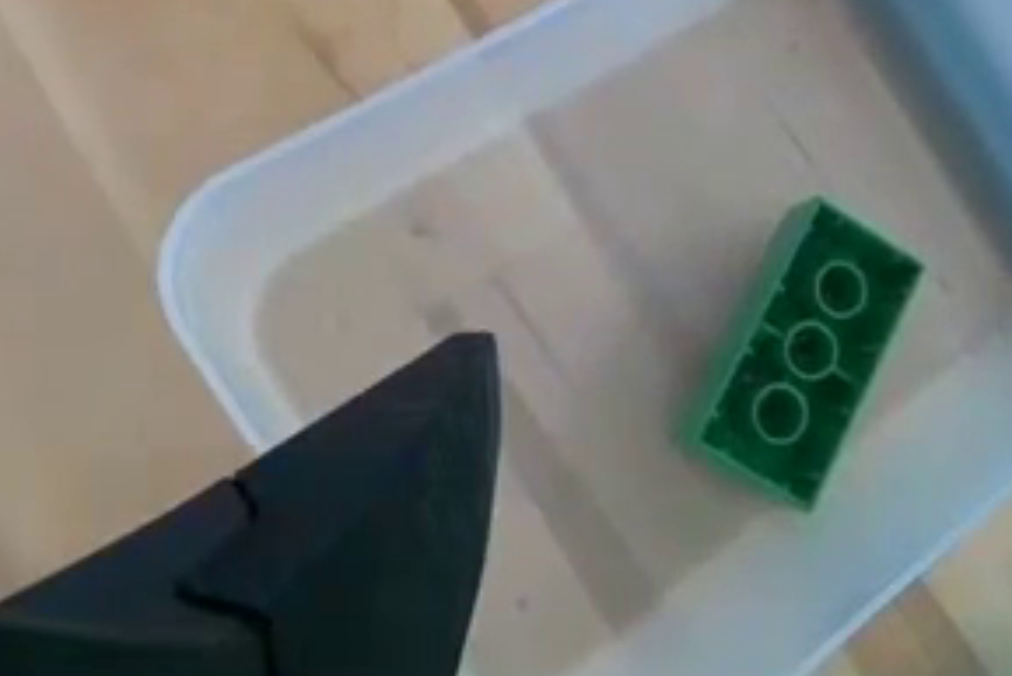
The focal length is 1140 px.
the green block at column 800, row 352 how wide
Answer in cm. about 3.5 cm
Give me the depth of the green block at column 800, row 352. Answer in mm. about 262 mm
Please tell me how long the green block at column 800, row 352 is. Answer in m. about 0.064 m
